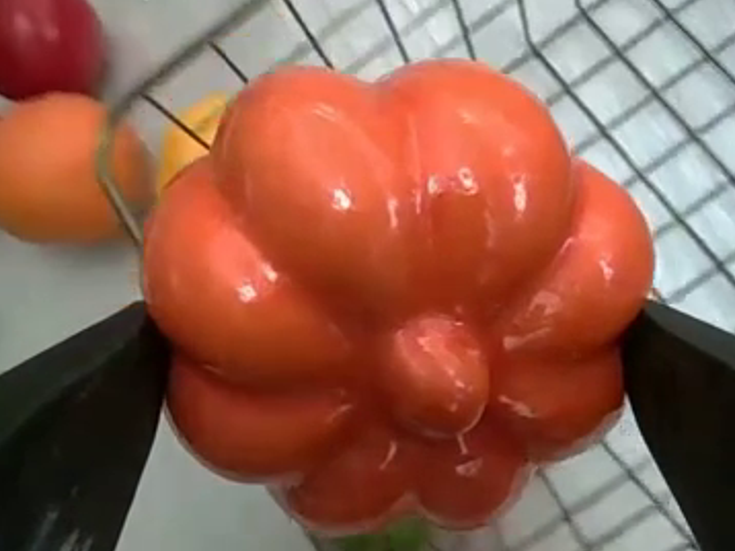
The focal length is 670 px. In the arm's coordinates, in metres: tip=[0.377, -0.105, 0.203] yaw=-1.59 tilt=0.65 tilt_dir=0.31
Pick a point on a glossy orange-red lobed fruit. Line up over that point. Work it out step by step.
Glossy orange-red lobed fruit: at (397, 284)
Going straight down, the gripper lands at: (396, 330)
Error right in the image ≈ 0.004 m
Error up in the image ≈ 0.004 m
Image right, in the arm's axes = (cos(yaw), sin(yaw)) = (cos(-1.59), sin(-1.59)) = (-0.019, -1.000)
Image up, in the arm's axes = (-sin(yaw), cos(yaw)) = (1.000, -0.019)
Move = error right · image right + error up · image up = 0.004 · (-0.019, -1.000) + 0.004 · (1.000, -0.019) = (0.004, -0.004) m
Target = tip + move = (0.377, -0.105) + (0.004, -0.004) = (0.381, -0.109) m
Distance to move = √(0.004² + (-0.004)²) = 0.006 m
Already lined up (within 0.02 m)? 0.006 < 0.02, so yes
